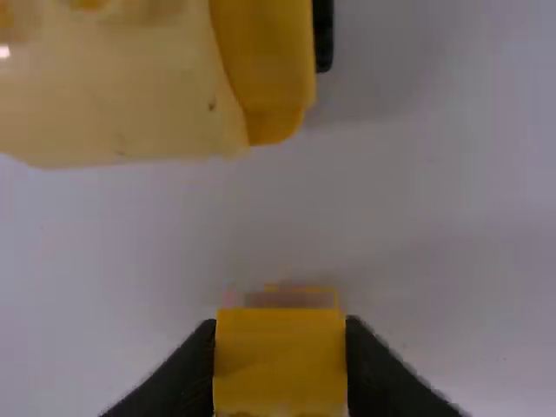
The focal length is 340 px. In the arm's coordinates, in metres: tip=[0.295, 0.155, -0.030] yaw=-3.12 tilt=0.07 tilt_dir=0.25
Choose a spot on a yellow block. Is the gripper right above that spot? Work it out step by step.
Yellow block: pixel (280, 373)
Spot straight below the gripper: (281, 337)
Error right in the image: about 0.001 m
Error up in the image: about 0.005 m, ignoring height (the point only appears below the landing spot because of the viewpoint)
Image right, in the arm's axes = (cos(yaw), sin(yaw)) = (cos(-3.12), sin(-3.12)) = (-1.000, -0.022)
Image up, in the arm's axes = (-sin(yaw), cos(yaw)) = (0.022, -1.000)
Move = error right * image right + error up * image up = 0.001 * (-1.000, -0.022) + 0.005 * (0.022, -1.000) = (-0.001, -0.005) m
New position = tip + move = (0.295, 0.155) + (-0.001, -0.005) = (0.294, 0.150) m
Length of the move = sqrt((-0.001)^2 + (-0.005)^2) = 0.005 m
Lined up (within 0.02 m)? 0.005 < 0.02, so yes
